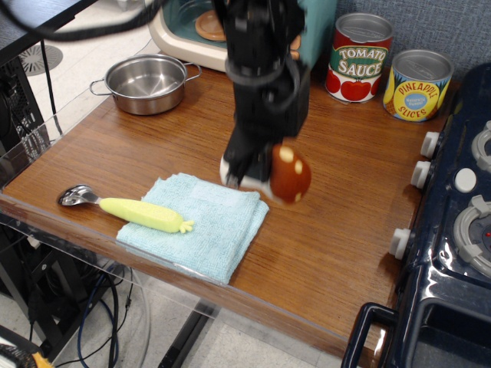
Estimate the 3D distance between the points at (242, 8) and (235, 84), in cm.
4.9
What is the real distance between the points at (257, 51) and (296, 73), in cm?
3.1
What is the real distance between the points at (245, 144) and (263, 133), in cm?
1.6
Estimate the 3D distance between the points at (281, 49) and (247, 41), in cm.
2.2
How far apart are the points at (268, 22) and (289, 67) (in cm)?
3.8
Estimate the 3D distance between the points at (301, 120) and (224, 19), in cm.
8.8
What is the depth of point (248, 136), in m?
0.330
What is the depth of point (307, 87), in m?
0.317
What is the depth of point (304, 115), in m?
0.332
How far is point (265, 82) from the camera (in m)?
0.300
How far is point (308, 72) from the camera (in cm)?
31.0
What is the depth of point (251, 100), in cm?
31.9
